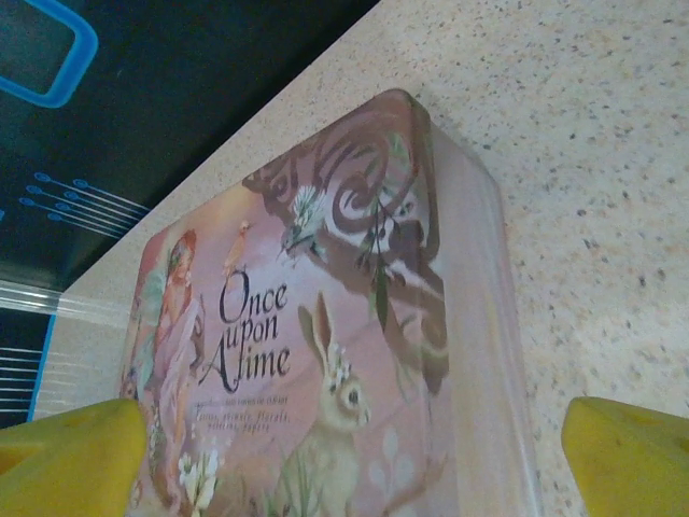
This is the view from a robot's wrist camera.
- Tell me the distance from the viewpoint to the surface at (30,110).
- The camera is 44.0cm from the surface at (30,110).
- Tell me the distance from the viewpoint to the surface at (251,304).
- The camera is 19.7cm from the surface at (251,304).
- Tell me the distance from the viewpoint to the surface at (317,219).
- The camera is 17.9cm from the surface at (317,219).
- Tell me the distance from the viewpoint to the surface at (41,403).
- The camera is 71.9cm from the surface at (41,403).
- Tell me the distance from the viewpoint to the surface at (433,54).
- The camera is 28.1cm from the surface at (433,54).
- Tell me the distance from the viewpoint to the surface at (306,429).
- The camera is 15.1cm from the surface at (306,429).
